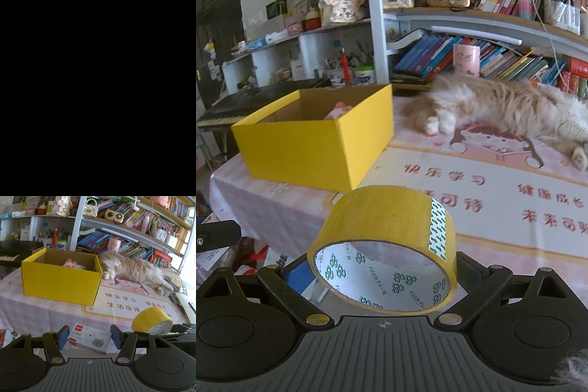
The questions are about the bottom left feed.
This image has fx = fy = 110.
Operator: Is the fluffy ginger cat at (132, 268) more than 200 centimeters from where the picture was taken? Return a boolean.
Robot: False
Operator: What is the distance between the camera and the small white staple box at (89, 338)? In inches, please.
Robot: Somewhere near 4.7 inches.
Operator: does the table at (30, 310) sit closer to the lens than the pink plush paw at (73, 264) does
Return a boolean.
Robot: True
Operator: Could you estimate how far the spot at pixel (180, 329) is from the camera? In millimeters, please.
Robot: 187 millimeters, roughly.
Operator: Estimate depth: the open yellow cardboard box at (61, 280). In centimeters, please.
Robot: That's 29.8 centimeters.
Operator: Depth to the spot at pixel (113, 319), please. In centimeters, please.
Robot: Approximately 33.5 centimeters.
